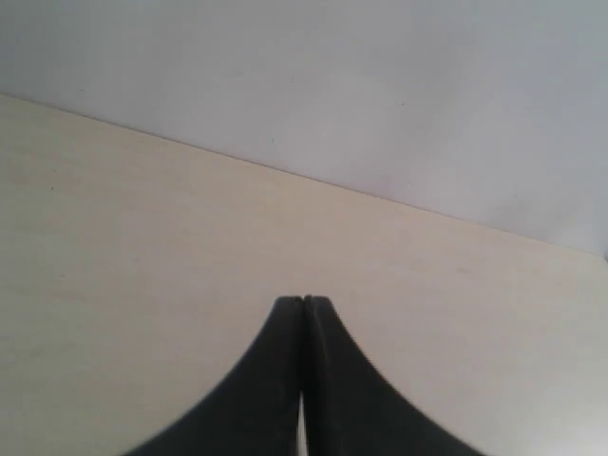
Is the spot at (484, 244) or is the tabletop at (143, 267) the farther one from the camera?
spot at (484, 244)

Guess how far the spot at (181, 351) is from the lens. I need it in centimeters. Digits only.
41.4

How much deeper does the spot at (507, 114) sit in the image than the spot at (97, 53) (centimeters)? Digits only.
13.8

Now find how far the tabletop at (143, 267) is from the spot at (327, 199). I need it in centimeters. Digits only.
31.6

Checking: how far is the spot at (288, 423) from the spot at (484, 244) (centimeters)? Digits only.
80.0

Let me know whether the spot at (23, 172) is farther from the camera than 120 cm.
No

how far is it the spot at (97, 53) to the spot at (507, 114)
I need it in centimeters. Digits only.
56.0

Where along the depth axis is the spot at (327, 199), counting from the camera (centimeters)? Digits only.
70.4

